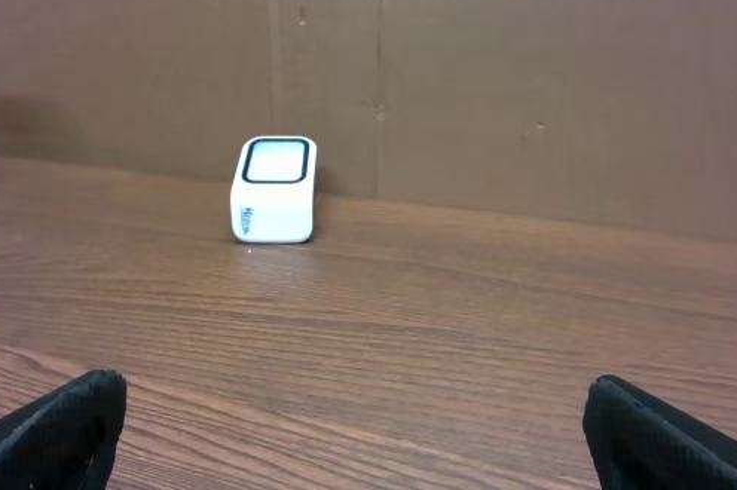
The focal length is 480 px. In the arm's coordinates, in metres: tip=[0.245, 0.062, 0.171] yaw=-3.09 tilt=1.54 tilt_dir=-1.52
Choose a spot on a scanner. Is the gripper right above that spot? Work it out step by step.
Scanner: at (275, 190)
Going straight down, the gripper lands: below the image
Gap right in the image ≈ -0.089 m
Gap up in the image ≈ 0.409 m
Image right, in the arm's axes = (cos(yaw), sin(yaw)) = (cos(-3.09), sin(-3.09)) = (-0.999, -0.052)
Image up, in the arm's axes = (-sin(yaw), cos(yaw)) = (0.052, -0.999)
Move = gap right × image right + gap up × image up = -0.089 × (-0.999, -0.052) + 0.409 × (0.052, -0.999) = (0.110, -0.404) m
Target = tip + move = (0.245, 0.062) + (0.110, -0.404) = (0.355, -0.342) m
Length of the move = √(0.110² + (-0.404)²) = 0.419 m
Lined up (within 0.02 m)? 0.419 ≥ 0.02, so no
